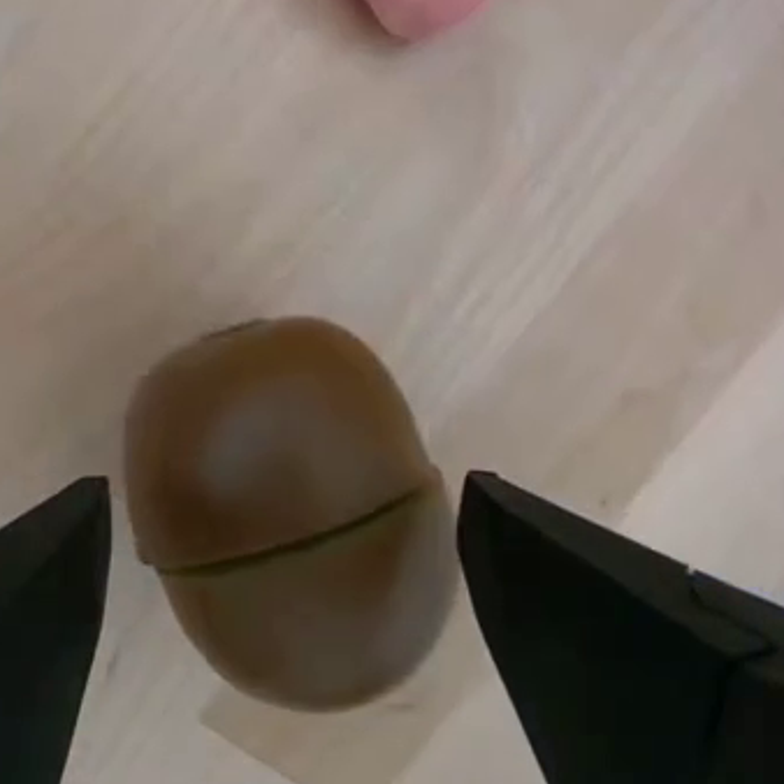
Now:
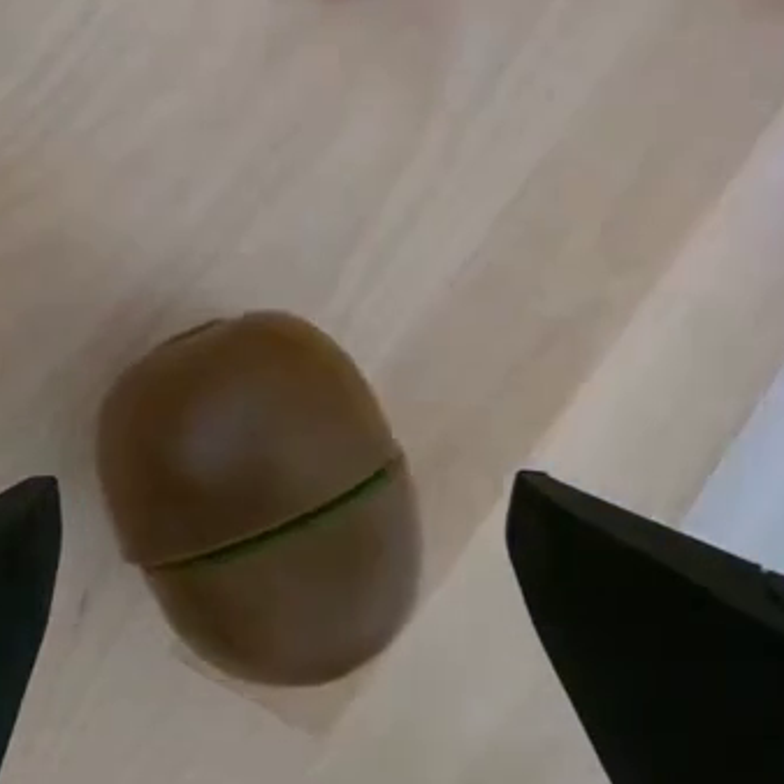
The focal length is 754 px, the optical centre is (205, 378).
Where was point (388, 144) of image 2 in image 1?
[437, 208]
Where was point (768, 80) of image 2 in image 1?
out of view
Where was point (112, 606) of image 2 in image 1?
[140, 667]
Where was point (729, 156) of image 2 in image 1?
out of view
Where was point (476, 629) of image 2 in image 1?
hidden
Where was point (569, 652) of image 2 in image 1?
on the gripper
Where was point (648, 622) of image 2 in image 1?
on the gripper
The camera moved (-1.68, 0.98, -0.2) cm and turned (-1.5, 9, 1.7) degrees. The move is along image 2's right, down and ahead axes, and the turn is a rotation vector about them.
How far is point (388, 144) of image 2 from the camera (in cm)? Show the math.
Same point in image 1: (437, 208)
Lens distortion: small
Corrected for the turn = (437, 208) rotated by (1.5, -9, -1.7) degrees = (308, 188)
Shift in x = 308 - 388 = -80 px
Pixels from centre = 308 - 205 = 103 px
Depth = (focal length × move right - pixels from centre × move ahead) / shift = (754 × (-1.68) - 103 × (-0.2)) / (-80) = (-1266.72 - (-20.6)) / (-80) = -1246.12 / (-80) = 15.6 cm
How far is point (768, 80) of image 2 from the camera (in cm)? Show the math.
Same point in image 1: out of view, so can't triangulate
Depth ≈ 18.6 cm
